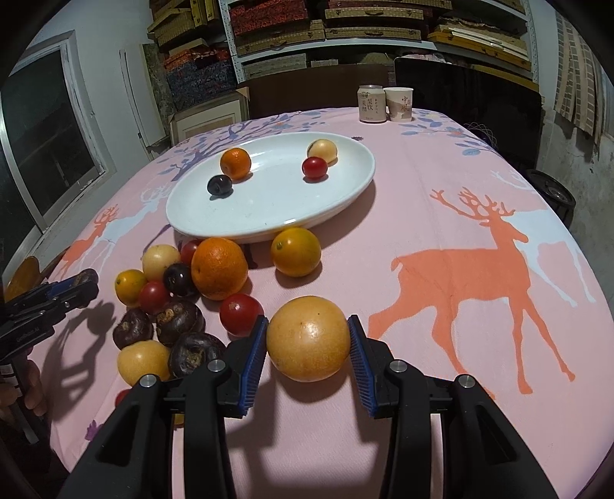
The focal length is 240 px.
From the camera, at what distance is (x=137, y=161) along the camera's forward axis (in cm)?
116.6

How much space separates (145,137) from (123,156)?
0.23 m

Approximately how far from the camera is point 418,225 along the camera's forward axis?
0.674 ft

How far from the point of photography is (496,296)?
0.14m

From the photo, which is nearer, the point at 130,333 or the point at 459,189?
the point at 130,333

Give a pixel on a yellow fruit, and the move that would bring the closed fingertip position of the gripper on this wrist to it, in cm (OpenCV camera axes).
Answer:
(308, 338), offset (-0.1, -0.2, -2.6)

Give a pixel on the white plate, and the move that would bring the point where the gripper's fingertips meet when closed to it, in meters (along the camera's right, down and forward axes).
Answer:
[269,215], offset (-0.042, -0.084, 0.108)

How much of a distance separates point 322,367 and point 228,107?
155.7 cm

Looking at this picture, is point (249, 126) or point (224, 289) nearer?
point (224, 289)

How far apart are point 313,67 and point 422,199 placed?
4.233ft

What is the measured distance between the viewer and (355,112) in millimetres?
530

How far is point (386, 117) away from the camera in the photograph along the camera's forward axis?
464mm

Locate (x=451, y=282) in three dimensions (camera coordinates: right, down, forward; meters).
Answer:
(0.110, 0.016, 0.157)

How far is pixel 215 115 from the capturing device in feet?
3.99

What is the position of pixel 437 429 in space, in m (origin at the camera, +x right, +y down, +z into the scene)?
(0.070, 0.092, 0.090)

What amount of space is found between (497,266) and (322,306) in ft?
0.53

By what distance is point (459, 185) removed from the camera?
0.790 ft

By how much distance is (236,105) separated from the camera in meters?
1.17

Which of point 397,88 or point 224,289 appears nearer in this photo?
point 224,289
